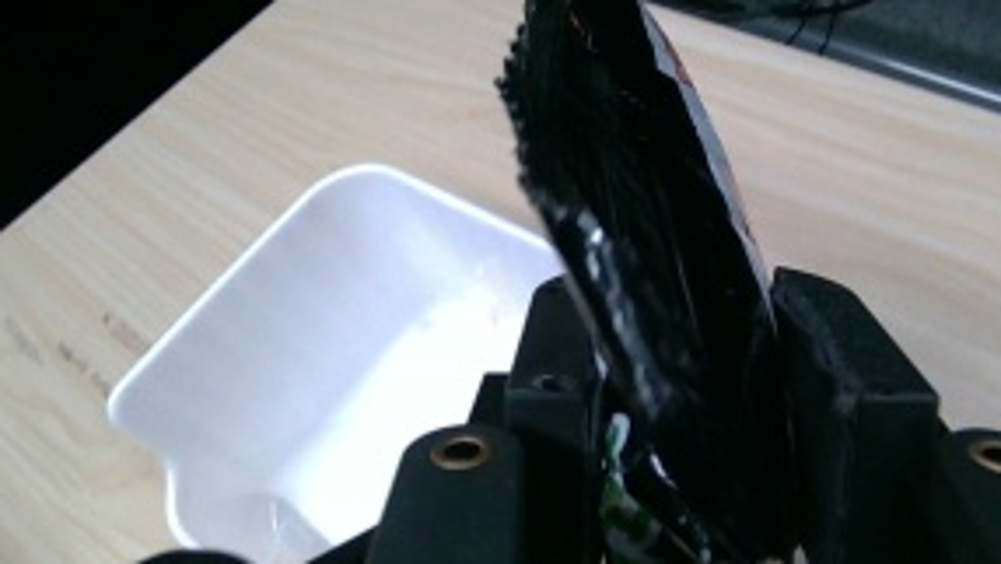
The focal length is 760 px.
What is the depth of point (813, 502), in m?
0.079
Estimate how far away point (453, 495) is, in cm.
6.3
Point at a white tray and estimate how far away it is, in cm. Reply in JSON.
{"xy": [309, 327], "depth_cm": 29.7}
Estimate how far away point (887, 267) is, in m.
0.319
